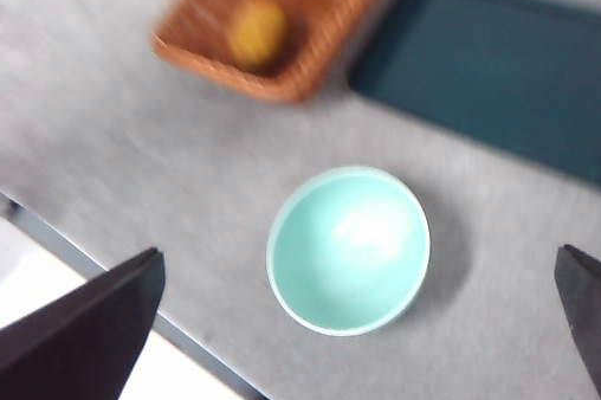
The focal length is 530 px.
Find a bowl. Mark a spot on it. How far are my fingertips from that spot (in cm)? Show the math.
Where the fingertips would meet: pixel (363, 263), depth ≈ 12.3 cm
Bowl: pixel (347, 250), depth ≈ 42.7 cm
Forward = object depth - fingertip depth = 42.7 - 12.3 = 30.4 cm
Right of the fingertips ≈ -1.1 cm
Down from the fingertips ≈ 6.2 cm
Straight-line distance = √(forward² + right² + down²) = √(30.4² + (-1.1)² + 6.2²) = 31.0 cm
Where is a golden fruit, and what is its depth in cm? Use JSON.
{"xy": [259, 31], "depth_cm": 50.8}
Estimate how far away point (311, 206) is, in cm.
42.2
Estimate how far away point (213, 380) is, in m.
0.41
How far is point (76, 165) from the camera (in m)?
0.55
